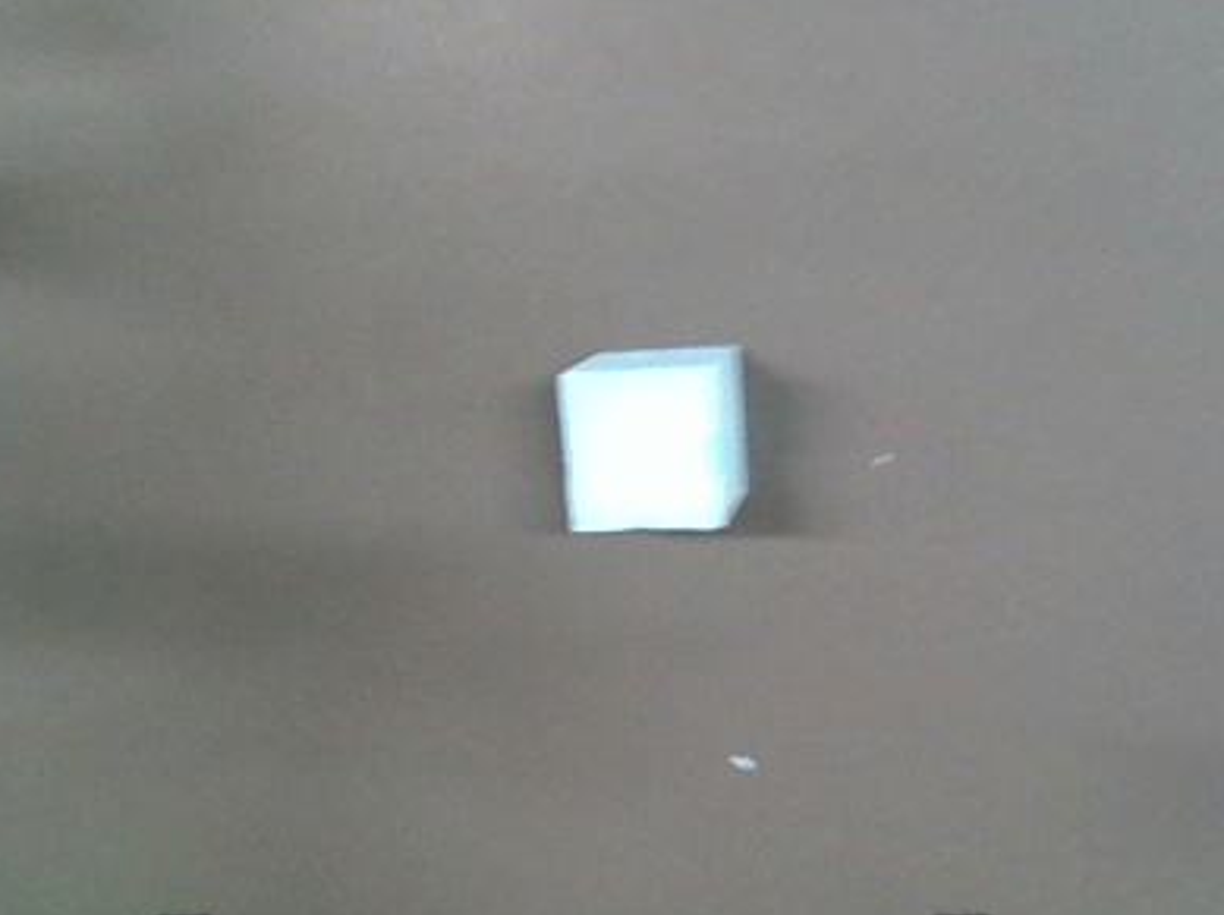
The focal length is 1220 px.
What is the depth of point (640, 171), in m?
0.486
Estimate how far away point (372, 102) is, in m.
0.500
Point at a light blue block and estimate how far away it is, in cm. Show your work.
Location: (656, 432)
Opposite edges: (648, 352), (657, 528)
Size in the image = √((657 - 648)² + (528 - 352)²) = 176 px
Real size ≈ 6.6 cm
Distance = focal length × real size / size in the image = 1220 × 6.6 / 176 = 45.8 cm
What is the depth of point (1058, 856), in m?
0.523
